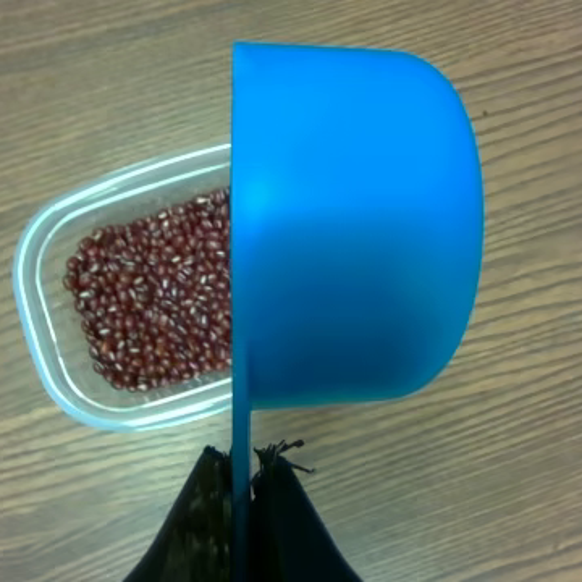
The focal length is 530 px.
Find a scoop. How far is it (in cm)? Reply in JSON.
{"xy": [356, 220], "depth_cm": 8.0}
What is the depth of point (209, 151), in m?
0.246
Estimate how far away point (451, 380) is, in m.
0.310
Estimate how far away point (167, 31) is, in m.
0.322
